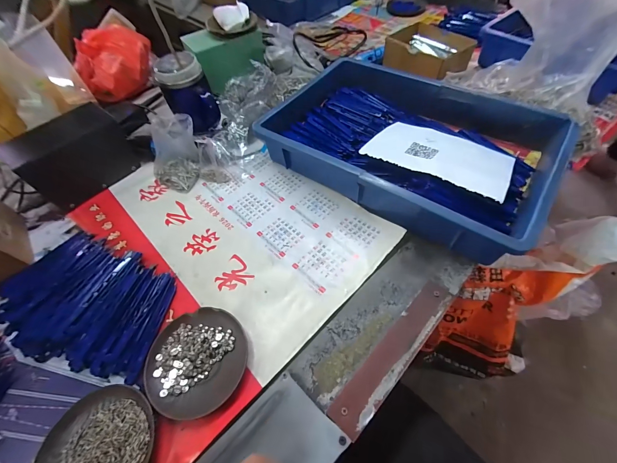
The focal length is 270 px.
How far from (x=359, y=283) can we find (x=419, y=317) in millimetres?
84

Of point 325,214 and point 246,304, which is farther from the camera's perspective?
point 325,214

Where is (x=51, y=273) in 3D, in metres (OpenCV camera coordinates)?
(-0.353, 0.057, 0.378)

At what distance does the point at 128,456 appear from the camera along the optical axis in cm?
27.4

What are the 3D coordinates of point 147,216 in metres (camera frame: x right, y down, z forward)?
(-0.274, -0.026, 0.469)

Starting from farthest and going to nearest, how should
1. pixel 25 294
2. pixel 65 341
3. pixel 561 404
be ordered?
pixel 561 404, pixel 25 294, pixel 65 341

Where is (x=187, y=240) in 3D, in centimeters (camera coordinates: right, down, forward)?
(-19.1, 1.5, 43.3)

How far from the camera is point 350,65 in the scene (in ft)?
1.900

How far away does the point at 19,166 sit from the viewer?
42.2 cm

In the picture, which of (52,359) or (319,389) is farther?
(52,359)

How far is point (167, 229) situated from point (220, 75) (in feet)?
1.372

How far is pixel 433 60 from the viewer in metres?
0.575

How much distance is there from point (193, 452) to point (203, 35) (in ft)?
2.435

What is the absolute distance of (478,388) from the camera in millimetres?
867

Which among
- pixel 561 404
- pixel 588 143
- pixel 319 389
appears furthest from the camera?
pixel 561 404

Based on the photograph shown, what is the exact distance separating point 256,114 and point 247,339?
15.80 inches

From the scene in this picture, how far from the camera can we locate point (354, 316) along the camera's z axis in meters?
0.346

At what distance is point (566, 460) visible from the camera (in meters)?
0.755

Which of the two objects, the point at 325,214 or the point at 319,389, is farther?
the point at 325,214

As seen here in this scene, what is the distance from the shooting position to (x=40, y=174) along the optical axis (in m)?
0.460

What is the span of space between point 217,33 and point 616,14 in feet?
2.230

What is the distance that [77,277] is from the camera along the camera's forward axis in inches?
14.61

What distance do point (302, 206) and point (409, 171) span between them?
0.174m
